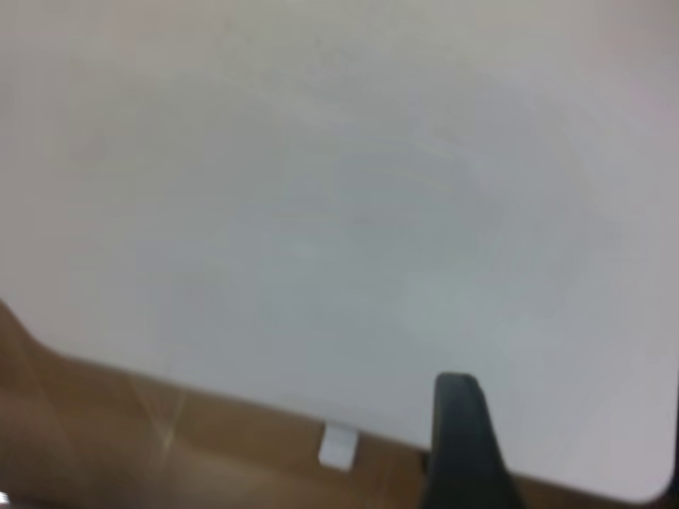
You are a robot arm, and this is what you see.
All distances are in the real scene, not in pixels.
point (648, 174) to point (21, 326) straight line:
44.1 centimetres
point (69, 348) to point (62, 110) straight line:
16.0 centimetres
point (398, 144) to point (668, 160) straight line:
20.5 centimetres
